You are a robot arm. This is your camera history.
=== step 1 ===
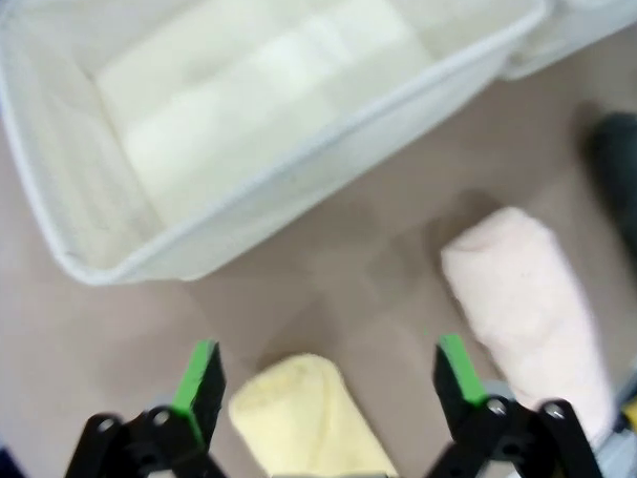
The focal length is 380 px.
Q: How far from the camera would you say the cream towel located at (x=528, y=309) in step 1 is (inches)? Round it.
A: 9 inches
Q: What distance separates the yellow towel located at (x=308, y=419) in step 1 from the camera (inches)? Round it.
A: 8 inches
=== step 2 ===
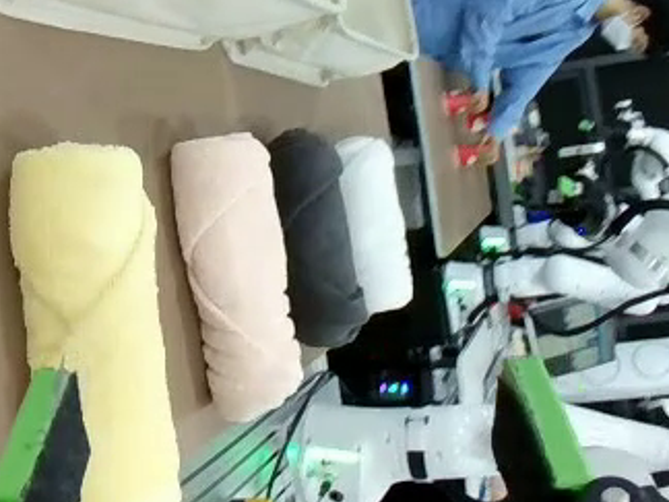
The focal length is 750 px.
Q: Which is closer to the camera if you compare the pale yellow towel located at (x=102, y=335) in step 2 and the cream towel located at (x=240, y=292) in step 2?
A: the pale yellow towel
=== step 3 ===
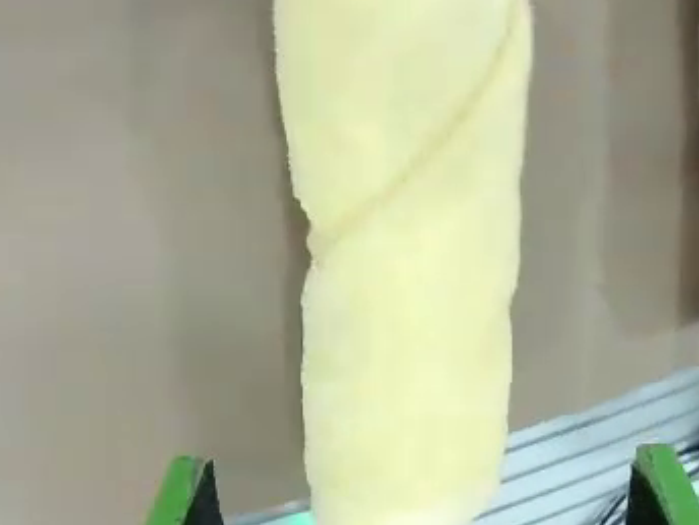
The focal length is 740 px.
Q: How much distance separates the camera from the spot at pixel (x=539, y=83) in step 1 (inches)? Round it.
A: 11 inches
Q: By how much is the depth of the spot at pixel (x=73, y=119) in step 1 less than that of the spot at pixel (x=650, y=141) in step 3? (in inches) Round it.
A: 4 inches
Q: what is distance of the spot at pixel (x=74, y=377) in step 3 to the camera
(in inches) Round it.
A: 11 inches
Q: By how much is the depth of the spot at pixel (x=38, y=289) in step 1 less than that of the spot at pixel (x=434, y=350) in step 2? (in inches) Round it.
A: 74 inches
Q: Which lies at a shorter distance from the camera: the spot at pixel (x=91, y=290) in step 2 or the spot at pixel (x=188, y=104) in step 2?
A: the spot at pixel (x=91, y=290) in step 2
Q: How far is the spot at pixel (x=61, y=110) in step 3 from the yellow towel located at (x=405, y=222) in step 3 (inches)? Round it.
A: 5 inches
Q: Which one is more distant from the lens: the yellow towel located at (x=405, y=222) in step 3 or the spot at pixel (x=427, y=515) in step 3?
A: the spot at pixel (x=427, y=515) in step 3
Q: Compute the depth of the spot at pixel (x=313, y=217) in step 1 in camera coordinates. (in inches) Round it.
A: 11 inches
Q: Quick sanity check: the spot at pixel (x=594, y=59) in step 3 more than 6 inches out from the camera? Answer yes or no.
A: yes
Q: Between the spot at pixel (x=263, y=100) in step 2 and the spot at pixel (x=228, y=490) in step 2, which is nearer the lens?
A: the spot at pixel (x=263, y=100) in step 2
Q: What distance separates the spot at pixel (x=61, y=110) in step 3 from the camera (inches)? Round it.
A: 9 inches
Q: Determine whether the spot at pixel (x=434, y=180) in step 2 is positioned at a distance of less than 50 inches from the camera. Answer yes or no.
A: no
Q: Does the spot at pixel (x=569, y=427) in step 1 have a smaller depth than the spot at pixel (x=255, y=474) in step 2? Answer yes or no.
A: yes
